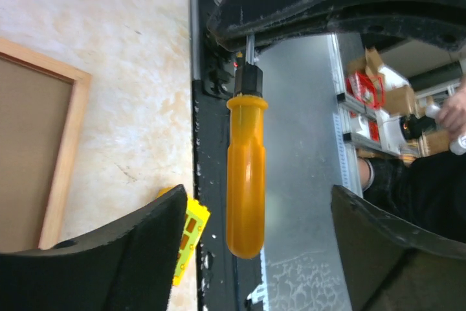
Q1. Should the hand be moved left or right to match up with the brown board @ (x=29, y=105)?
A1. Left.

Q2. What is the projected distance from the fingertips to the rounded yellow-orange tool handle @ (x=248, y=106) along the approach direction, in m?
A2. 0.015 m.

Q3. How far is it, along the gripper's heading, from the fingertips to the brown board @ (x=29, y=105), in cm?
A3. 12.6 cm.

